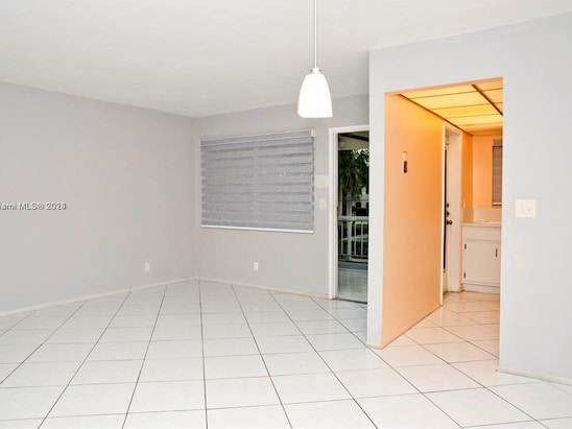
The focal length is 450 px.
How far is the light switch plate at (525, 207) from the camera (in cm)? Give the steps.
Endpoints: (515, 208), (536, 208)
Real size ≈ 14.6 cm
Size in pixels = 536 − 515 = 21 px
Distance from the camera = focal length × real size ÷ size in pixels = 450 × 14.6 ÷ 21 = 312.9 cm
